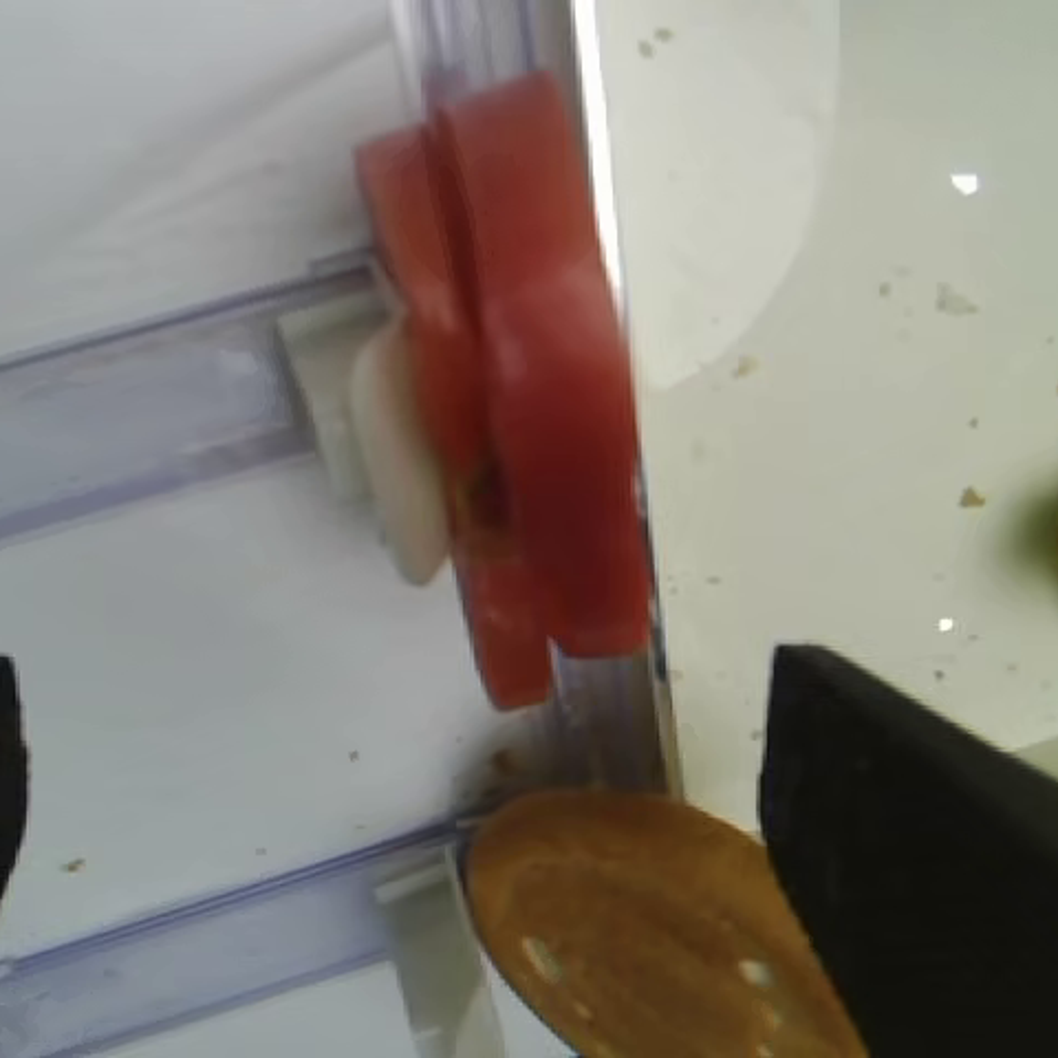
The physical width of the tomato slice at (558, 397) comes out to 1.7 cm.
